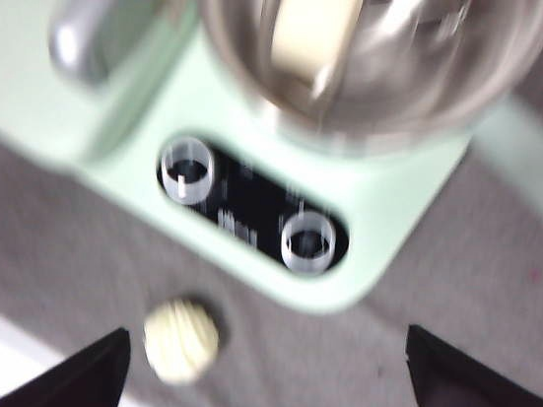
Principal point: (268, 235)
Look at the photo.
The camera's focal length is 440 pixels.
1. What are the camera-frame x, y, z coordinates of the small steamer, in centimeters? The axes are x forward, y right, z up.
23.6, 5.9, 9.3
